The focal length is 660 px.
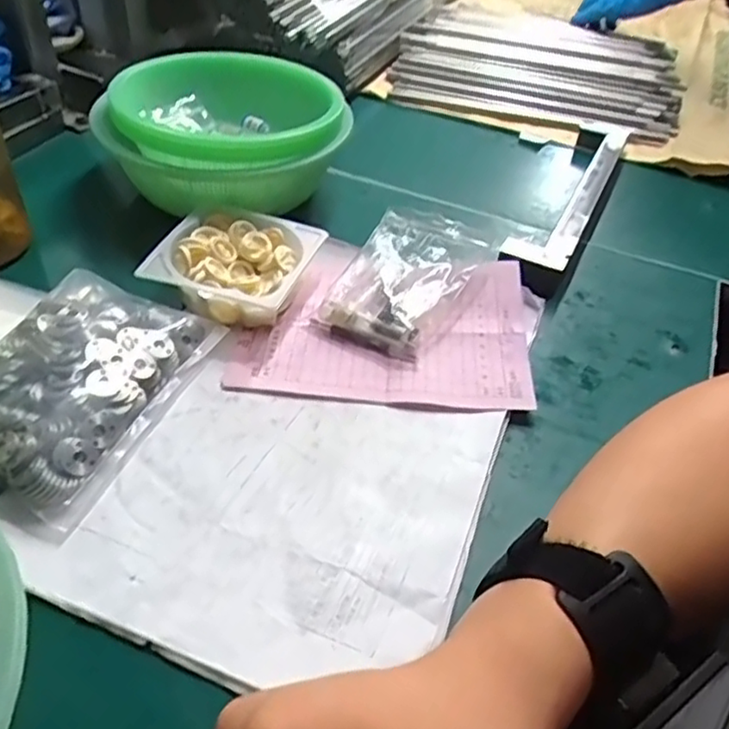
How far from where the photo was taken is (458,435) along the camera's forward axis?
36.1cm

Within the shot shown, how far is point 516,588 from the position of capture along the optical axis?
23.7cm

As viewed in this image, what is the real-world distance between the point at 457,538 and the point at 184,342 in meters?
0.188

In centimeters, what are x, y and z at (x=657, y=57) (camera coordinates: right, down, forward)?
(33.2, -34.8, 75.2)

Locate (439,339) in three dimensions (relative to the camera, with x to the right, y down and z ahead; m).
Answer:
(0.047, -0.016, 0.420)

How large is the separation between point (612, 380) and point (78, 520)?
308mm

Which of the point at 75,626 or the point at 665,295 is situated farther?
the point at 665,295

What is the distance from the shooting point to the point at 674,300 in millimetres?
470

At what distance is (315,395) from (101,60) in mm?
465

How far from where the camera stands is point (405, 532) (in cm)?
31.6

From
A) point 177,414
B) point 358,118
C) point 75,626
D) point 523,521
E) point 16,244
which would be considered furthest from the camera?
point 358,118

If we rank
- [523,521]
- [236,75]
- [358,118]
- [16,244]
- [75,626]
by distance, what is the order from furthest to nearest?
[358,118] > [236,75] > [16,244] > [523,521] > [75,626]

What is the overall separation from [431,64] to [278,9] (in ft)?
0.630

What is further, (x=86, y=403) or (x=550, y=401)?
(x=550, y=401)

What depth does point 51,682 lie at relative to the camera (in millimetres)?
258

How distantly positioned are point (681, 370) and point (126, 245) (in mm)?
381

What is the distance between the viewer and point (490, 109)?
698 millimetres

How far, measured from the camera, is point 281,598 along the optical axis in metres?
0.288

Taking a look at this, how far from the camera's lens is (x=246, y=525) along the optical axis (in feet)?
1.030

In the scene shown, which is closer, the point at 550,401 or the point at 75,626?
the point at 75,626

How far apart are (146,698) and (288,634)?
59 mm

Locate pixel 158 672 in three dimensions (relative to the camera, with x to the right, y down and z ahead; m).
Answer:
(-0.082, 0.122, 0.264)

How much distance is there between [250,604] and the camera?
0.931ft
